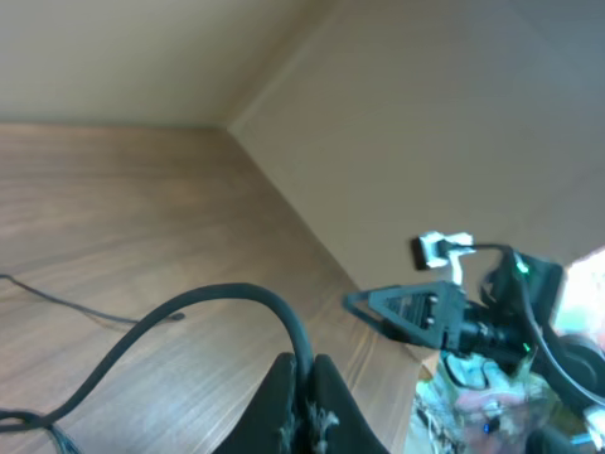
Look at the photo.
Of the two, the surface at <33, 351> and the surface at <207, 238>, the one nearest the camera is the surface at <33, 351>.
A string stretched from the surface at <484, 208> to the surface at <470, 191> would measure 4.9 cm.
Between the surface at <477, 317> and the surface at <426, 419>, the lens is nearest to the surface at <477, 317>.
